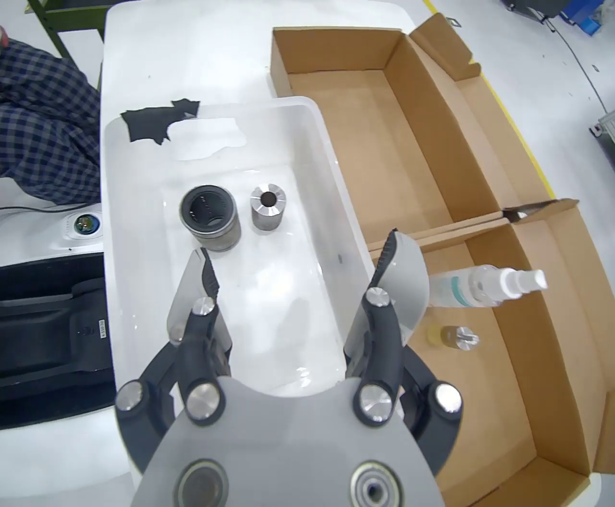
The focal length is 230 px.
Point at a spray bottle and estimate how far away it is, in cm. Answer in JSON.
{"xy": [485, 286], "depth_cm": 19.4}
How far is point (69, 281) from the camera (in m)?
0.503
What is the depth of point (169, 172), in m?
0.264
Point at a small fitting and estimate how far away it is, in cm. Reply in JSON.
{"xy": [456, 337], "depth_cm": 23.8}
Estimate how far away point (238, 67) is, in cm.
34.4
